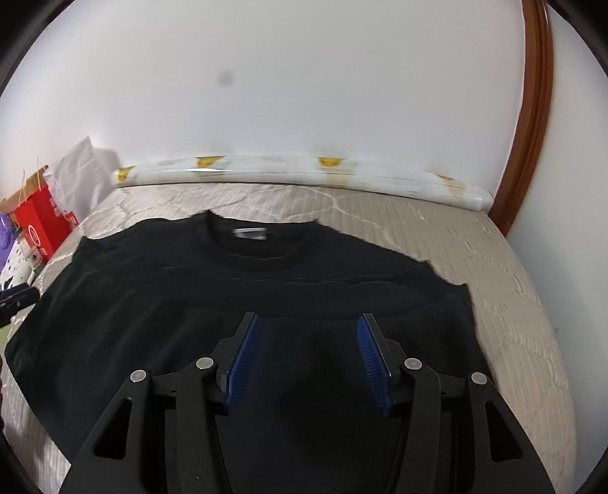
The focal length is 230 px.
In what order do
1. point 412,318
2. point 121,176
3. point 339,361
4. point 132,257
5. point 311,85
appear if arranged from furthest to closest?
point 121,176 → point 311,85 → point 132,257 → point 412,318 → point 339,361

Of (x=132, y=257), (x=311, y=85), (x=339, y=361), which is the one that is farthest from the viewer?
(x=311, y=85)

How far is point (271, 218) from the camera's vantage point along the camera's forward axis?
0.34m

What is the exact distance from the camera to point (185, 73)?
0.975 ft

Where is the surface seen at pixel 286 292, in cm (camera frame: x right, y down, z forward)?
(-2.3, 3.5, 23.5)

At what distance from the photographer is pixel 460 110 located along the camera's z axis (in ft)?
0.99

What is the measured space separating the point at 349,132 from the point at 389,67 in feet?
0.48

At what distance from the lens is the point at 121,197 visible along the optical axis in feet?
1.26

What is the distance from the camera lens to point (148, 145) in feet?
1.31

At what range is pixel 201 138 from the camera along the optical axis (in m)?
0.39

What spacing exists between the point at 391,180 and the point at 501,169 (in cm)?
27.0

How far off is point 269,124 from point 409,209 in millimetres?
293

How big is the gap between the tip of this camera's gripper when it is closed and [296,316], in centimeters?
8.7

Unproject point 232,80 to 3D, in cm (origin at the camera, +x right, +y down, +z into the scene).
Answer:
(-13.7, -31.6, 31.6)

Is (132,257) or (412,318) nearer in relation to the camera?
(412,318)

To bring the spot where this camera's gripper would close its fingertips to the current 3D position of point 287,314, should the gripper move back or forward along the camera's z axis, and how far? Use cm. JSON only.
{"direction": "forward", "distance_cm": 8.5}

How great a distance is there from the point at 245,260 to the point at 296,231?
78 mm

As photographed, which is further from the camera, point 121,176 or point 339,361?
point 121,176

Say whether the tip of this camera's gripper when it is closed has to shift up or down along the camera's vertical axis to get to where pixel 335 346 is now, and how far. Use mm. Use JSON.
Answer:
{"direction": "down", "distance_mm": 35}

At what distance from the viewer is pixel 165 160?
422 millimetres

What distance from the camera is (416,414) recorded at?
2.04 inches

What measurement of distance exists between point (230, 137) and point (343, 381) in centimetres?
43.6

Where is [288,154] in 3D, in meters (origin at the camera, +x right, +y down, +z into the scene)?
(-0.039, -0.192, 0.411)

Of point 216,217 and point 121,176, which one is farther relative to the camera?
point 121,176

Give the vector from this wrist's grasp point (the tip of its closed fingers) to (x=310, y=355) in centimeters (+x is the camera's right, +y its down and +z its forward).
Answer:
(-0.1, 3.9, 4.3)

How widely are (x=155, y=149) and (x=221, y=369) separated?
1.763 ft

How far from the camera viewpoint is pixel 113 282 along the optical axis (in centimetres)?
22.3
